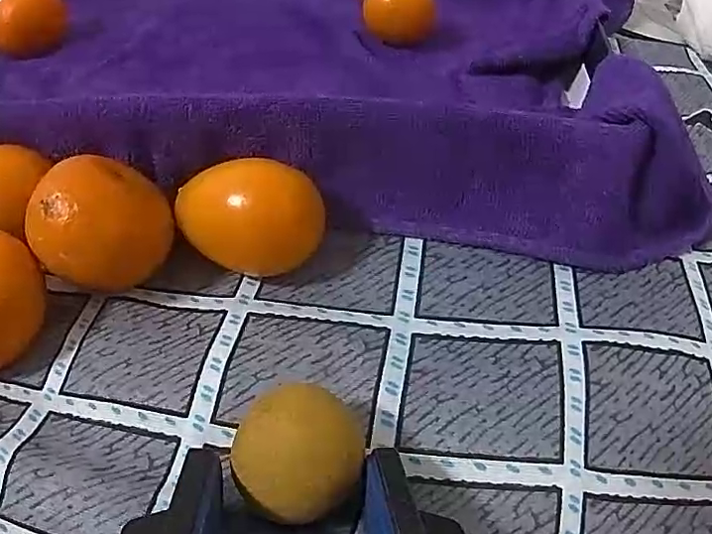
1. Real-world size check: the small orange seen at (98, 221) or the yellowish fruit seen at (296, 459), which is smaller?
The yellowish fruit.
2. Which direction in the image, down or up, should the yellowish fruit seen at (296, 459) be moved toward the towel seen at (208, 47)?
Up.
3. which way does the small orange seen at (98, 221) need to move to get to the towel seen at (208, 47)? left or right?
Right.
4. Which direction, right or left, gets the yellowish fruit seen at (296, 459) over to the small orange seen at (98, 221)?
Left.
